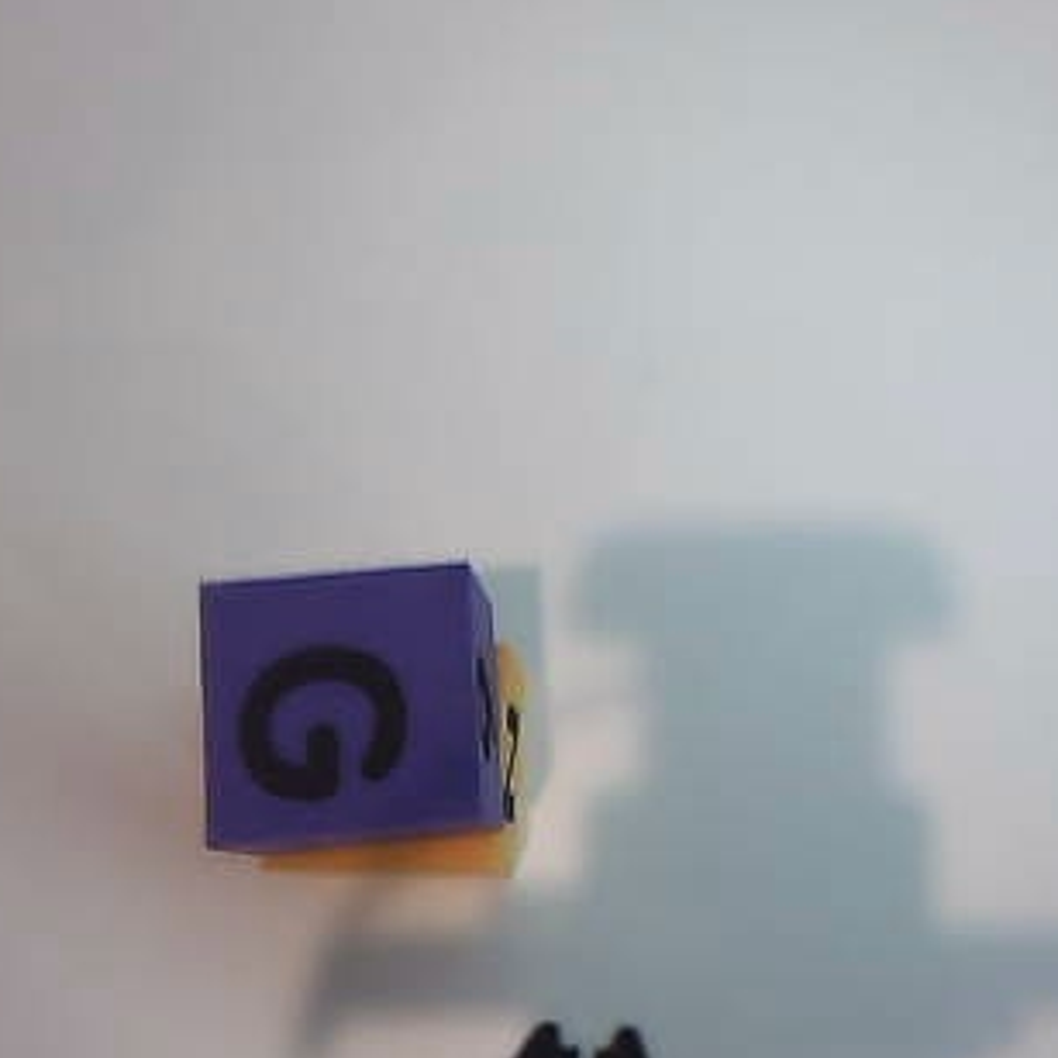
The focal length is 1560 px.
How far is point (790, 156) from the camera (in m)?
0.436
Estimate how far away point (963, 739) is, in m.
0.402
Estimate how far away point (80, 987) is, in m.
0.377
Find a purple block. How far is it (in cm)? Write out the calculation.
Position in the image: (349, 684)
Edges: (205, 720), (493, 696)
Size in the image = √((493 - 205)² + (720 - 696)²) = 289 px
True size ≈ 5.4 cm
Depth = focal length × true size / size in the image = 1560 × 5.4 / 289 = 29.1 cm
